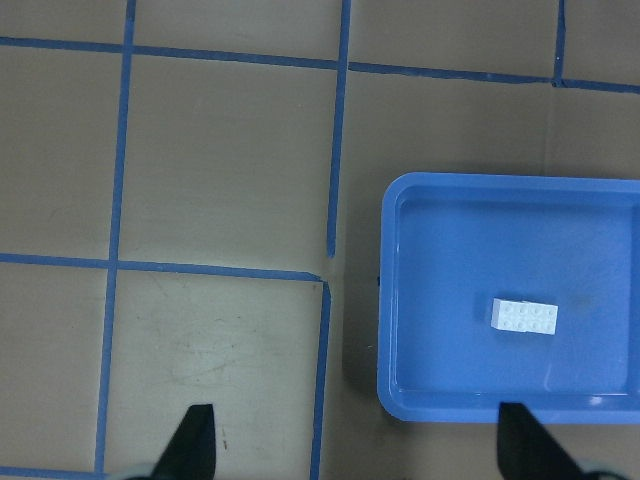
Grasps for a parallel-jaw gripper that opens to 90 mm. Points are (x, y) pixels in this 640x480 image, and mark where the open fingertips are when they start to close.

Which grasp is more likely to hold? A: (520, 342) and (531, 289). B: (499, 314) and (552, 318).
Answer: A

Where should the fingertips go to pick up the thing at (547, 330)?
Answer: [[518, 338], [522, 291]]

